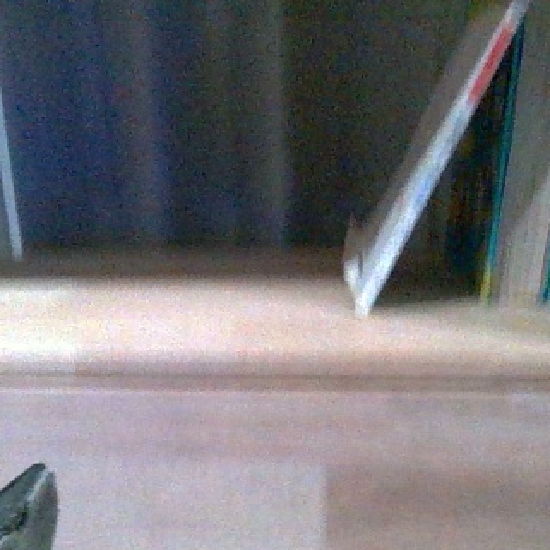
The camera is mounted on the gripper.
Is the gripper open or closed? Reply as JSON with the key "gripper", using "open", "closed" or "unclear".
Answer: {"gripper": "unclear"}
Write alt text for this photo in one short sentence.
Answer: A blurry close view of a pale wooden shelf with a thin item leaning at an angle and other book-like items at the right.
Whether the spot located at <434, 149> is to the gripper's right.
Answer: yes
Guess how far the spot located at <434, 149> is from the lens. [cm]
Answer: Its depth is about 42.2 cm.
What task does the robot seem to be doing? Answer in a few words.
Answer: Possibly handling books on a shelf
